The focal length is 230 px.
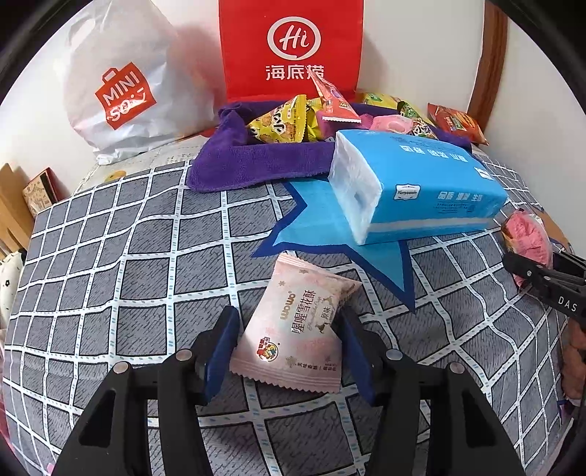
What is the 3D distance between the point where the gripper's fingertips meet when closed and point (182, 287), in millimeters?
69

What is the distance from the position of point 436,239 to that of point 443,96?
566 mm

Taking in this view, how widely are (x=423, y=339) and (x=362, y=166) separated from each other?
0.115 m

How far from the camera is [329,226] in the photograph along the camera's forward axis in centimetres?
16.8

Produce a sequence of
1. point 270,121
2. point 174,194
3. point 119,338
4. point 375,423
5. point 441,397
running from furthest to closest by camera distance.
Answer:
point 270,121, point 174,194, point 119,338, point 375,423, point 441,397

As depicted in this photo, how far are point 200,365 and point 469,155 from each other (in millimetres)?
277

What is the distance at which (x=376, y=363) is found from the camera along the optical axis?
0.227 feet

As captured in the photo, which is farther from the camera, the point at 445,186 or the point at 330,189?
the point at 330,189

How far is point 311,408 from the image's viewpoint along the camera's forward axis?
0.087 metres

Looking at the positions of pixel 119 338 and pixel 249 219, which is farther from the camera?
pixel 249 219

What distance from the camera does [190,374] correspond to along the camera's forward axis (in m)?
0.066

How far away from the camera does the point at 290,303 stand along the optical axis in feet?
0.376

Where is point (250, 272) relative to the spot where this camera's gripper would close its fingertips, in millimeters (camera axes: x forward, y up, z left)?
(11, 23, 24)

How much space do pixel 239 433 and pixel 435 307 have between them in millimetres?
136

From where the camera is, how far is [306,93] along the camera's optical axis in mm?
307

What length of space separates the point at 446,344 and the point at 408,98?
22.73 inches

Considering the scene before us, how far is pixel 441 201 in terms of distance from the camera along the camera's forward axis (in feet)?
0.419

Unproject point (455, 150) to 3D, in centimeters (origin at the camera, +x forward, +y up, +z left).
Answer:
(15.5, 9.9, -16.0)

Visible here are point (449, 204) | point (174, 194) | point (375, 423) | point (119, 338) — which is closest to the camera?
point (375, 423)

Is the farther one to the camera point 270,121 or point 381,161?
point 270,121

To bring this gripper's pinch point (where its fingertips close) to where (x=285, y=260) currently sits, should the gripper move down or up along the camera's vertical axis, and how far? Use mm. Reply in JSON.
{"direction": "up", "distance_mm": 31}

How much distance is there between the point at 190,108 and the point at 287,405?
384 mm

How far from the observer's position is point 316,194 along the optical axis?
7.59 inches

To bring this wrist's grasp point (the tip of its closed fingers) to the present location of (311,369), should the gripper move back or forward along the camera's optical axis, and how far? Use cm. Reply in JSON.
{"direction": "back", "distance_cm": 3.4}

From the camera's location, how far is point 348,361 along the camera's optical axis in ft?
0.301

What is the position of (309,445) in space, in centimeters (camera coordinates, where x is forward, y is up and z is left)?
(7.4, -8.6, -0.9)

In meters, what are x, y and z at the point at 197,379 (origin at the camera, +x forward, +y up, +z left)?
(0.064, -0.043, 0.031)
